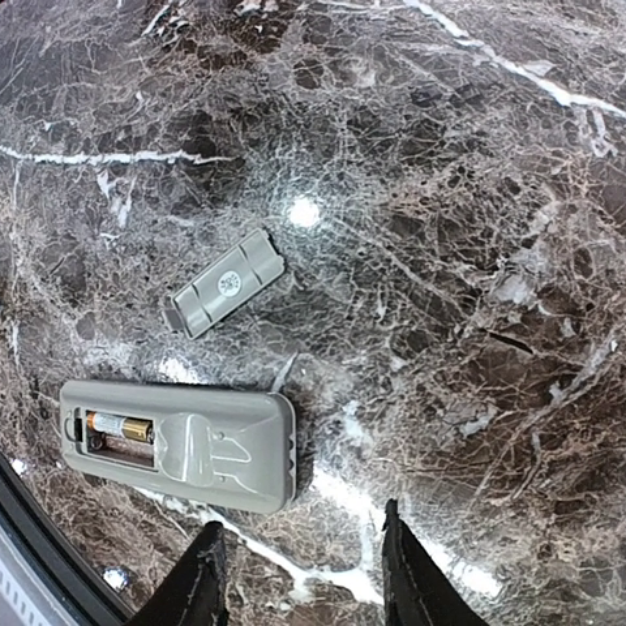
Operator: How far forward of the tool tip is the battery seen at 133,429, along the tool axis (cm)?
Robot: The fingertips would come level with the battery seen at 133,429 after a forward move of 8.0 cm.
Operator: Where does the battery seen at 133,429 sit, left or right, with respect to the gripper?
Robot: In this image, the battery seen at 133,429 sits on the gripper's left.
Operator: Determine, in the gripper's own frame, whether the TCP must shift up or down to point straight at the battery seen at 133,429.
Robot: For pointing at the battery seen at 133,429, the required vertical shift in the gripper's frame is down.
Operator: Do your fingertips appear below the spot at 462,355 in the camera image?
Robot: Yes.
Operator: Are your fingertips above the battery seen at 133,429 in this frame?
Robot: No.
